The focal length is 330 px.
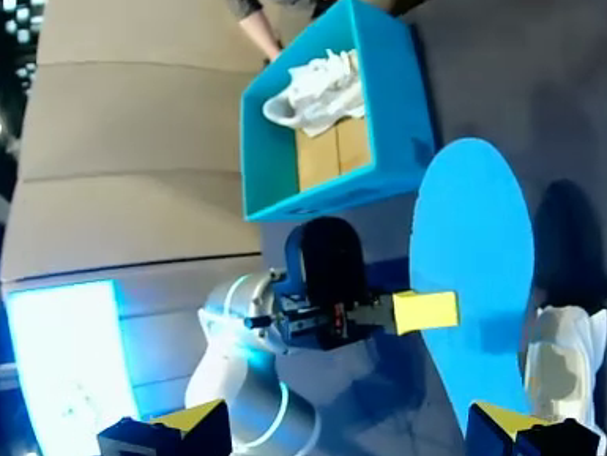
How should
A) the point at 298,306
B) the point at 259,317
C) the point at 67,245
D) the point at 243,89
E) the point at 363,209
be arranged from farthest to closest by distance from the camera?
the point at 243,89 > the point at 67,245 > the point at 363,209 > the point at 259,317 > the point at 298,306

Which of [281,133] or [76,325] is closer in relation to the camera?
[281,133]

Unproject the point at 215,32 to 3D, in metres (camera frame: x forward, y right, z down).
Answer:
(1.985, -0.650, -1.385)

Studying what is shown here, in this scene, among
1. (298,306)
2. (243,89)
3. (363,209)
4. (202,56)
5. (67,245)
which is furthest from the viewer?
(243,89)

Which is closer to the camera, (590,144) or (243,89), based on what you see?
(590,144)

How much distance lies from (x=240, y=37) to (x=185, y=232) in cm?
142.7

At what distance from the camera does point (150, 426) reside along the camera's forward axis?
0.224 feet

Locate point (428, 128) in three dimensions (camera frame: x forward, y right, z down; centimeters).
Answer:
(45.7, 17.9, -15.4)

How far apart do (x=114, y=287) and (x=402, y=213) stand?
1.572 metres

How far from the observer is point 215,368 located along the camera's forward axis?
35.2cm

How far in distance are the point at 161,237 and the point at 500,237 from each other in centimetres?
191.0

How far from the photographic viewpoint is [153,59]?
1.999 meters

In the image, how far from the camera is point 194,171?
2.241 m

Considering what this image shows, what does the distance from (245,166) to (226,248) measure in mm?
1370

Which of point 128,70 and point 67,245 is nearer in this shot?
point 67,245

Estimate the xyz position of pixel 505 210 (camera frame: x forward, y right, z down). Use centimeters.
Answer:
(17.4, 12.0, -1.5)

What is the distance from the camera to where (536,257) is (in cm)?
33.3

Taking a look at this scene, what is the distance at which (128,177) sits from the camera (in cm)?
196.7

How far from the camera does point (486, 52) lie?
0.382 m

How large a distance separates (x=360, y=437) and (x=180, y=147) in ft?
6.894

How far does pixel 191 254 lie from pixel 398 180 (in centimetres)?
163.2

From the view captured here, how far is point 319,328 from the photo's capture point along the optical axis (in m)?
0.247

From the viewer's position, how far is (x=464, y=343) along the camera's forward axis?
7.18 inches
